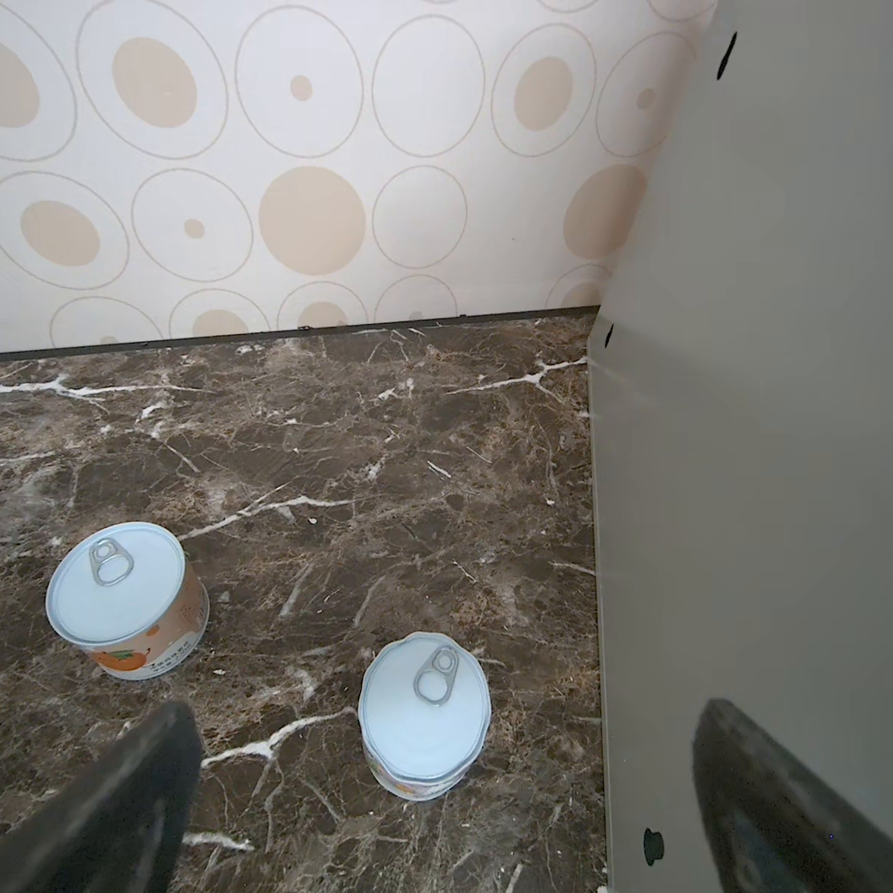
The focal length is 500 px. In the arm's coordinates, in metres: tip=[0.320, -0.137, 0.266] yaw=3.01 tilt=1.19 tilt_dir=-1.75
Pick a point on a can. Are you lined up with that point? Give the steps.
Can: at (125, 603)
Where the gripper would land, going straight down: (392, 857)
Error right in the image ≈ -0.167 m
Error up in the image ≈ 0.109 m
Image right, in the arm's axes = (cos(yaw), sin(yaw)) = (cos(3.01), sin(3.01)) = (-0.991, 0.131)
Image up, in the arm's axes = (-sin(yaw), cos(yaw)) = (-0.131, -0.991)
Move = error right × image right + error up × image up = -0.167 × (-0.991, 0.131) + 0.109 × (-0.131, -0.991) = (0.151, -0.130) m
New position = tip + move = (0.320, -0.137) + (0.151, -0.130) = (0.471, -0.267) m
Length of the move = √(0.151² + (-0.130)²) = 0.199 m
Lined up (within 0.02 m)? 0.199 ≥ 0.02, so no
